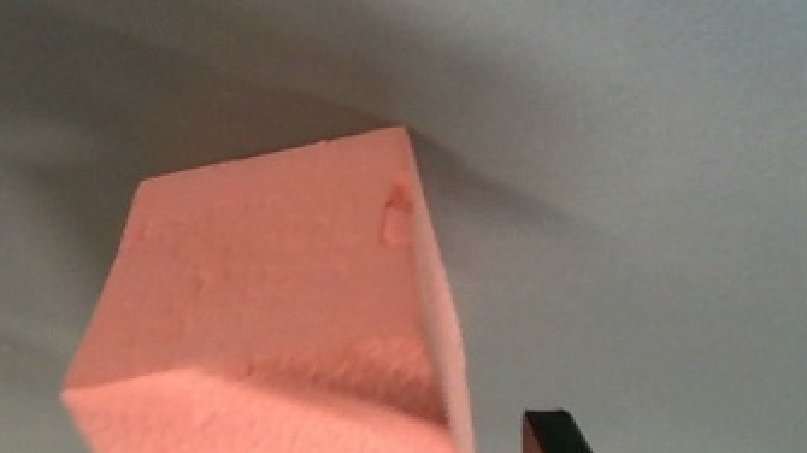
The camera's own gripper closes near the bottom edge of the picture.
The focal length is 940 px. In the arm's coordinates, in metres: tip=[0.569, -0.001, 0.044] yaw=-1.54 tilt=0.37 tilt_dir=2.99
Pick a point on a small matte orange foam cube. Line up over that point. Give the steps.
Small matte orange foam cube: at (266, 391)
Spot straight below the gripper: (250, 432)
Offset right in the image ≈ 0.005 m
Offset up in the image ≈ 0.022 m
Image right, in the arm's axes = (cos(yaw), sin(yaw)) = (cos(-1.54), sin(-1.54)) = (0.031, -1.000)
Image up, in the arm's axes = (-sin(yaw), cos(yaw)) = (1.000, 0.031)
Move = offset right * image right + offset up * image up = 0.005 * (0.031, -1.000) + 0.022 * (1.000, 0.031) = (0.022, -0.004) m
Goal = tip + move = (0.569, -0.001) + (0.022, -0.004) = (0.591, -0.005) m
Distance to move = sqrt(0.022^2 + (-0.004)^2) = 0.022 m
Lined up before moving (within 0.02 m)? 0.022 >= 0.02, so no
